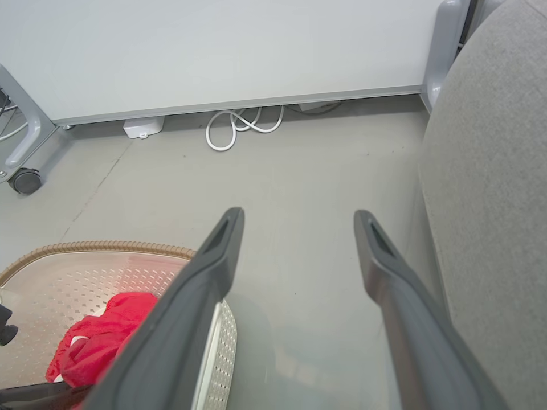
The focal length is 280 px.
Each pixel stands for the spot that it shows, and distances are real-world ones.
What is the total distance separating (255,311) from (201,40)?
20.13 inches

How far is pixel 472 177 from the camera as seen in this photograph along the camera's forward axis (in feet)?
0.703

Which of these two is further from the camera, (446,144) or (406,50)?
(406,50)

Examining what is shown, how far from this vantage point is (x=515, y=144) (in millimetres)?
165

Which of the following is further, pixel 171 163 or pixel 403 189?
pixel 171 163

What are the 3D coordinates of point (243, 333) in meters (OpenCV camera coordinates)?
(-0.043, 0.185, 0.403)

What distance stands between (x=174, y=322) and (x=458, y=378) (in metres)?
0.061

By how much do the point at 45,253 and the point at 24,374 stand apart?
158mm

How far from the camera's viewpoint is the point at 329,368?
354 millimetres

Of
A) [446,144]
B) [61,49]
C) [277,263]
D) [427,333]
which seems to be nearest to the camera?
[427,333]

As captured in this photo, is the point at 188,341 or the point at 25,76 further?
the point at 25,76

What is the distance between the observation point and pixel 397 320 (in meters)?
0.064

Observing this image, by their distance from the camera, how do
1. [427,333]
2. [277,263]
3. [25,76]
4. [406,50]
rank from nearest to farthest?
[427,333] < [277,263] < [406,50] < [25,76]

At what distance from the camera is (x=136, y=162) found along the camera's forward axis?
702 millimetres

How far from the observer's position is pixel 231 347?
1.130 ft

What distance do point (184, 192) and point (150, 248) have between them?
0.291 m

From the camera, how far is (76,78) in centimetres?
64.7

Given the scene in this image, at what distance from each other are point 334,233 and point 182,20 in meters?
0.483

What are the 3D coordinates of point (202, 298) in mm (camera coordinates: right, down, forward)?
(-18, 24, 73)

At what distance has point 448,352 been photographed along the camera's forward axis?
5.3cm

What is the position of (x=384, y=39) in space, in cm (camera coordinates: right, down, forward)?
(20.8, -31.5, 50.1)

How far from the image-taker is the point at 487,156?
0.193 meters

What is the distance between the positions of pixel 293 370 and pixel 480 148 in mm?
337
